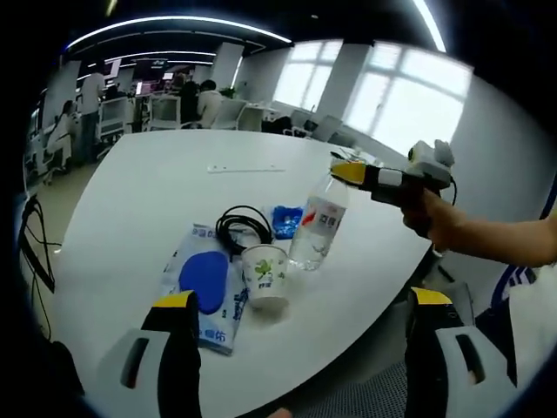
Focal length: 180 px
camera to the small blue pouch @ (285, 220) distance pls
(Unit: centimeters)
42.1 centimeters or so.
Who is nearer to the camera, the thin strip @ (245, 168) or the blue-and-white packet @ (206, 285)?
I'd say the blue-and-white packet.
More than 10 centimeters wide: is that true of the paper cup @ (265, 274)? Yes or no?
no
Camera-wise, the white table @ (157, 183) or the paper cup @ (265, 274), which is closer?
The paper cup is in front.
